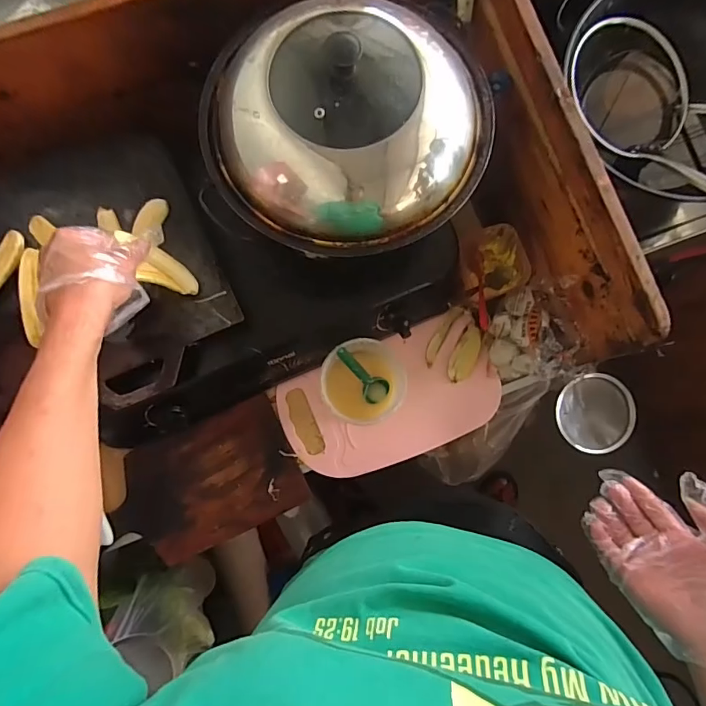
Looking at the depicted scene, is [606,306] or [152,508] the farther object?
[152,508]

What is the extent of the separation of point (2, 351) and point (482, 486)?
1249mm

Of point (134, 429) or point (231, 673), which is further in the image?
point (134, 429)

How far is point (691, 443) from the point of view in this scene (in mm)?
1130

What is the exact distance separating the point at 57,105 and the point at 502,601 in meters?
0.760

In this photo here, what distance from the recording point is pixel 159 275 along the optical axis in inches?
21.21

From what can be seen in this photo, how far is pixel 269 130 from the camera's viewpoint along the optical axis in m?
0.537

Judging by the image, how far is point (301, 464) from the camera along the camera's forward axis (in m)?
0.694

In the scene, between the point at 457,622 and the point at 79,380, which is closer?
the point at 457,622

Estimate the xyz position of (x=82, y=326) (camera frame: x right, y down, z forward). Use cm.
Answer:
(-23.6, -2.3, 41.0)

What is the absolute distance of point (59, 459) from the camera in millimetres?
366

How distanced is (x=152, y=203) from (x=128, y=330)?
160 mm

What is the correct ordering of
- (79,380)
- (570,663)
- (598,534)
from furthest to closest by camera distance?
(598,534)
(79,380)
(570,663)

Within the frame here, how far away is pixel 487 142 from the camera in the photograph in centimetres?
53.2

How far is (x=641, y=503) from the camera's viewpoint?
46.1 centimetres

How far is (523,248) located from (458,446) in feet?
1.277

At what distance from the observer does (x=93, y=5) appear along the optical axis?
1.733 ft

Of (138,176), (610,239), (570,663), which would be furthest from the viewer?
(138,176)

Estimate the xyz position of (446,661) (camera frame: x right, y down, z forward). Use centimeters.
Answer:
(6.0, 19.8, 28.4)

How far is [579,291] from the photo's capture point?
590 millimetres

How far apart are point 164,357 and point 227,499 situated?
0.769 feet

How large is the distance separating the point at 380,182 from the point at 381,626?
0.470 m

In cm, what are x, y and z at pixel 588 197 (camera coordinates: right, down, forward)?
(26.5, -17.3, 52.7)
